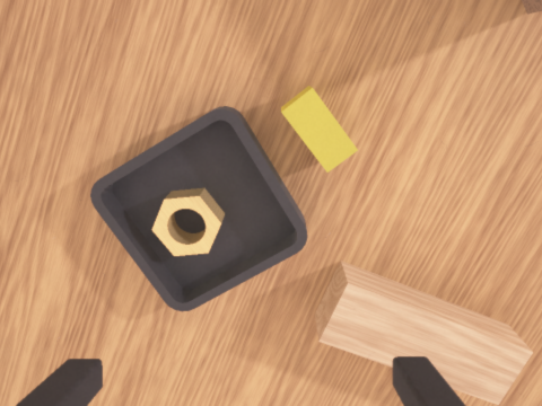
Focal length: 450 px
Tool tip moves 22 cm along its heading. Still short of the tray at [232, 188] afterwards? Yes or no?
no

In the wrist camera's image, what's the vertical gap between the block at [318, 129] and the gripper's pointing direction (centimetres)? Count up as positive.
+9.0

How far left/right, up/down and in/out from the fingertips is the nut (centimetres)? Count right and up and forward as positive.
(-5.7, +2.4, +15.3)

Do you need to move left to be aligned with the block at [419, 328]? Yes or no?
no

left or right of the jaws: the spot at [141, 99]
left

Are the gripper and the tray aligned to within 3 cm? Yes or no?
no

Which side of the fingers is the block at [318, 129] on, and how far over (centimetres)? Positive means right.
+3.3

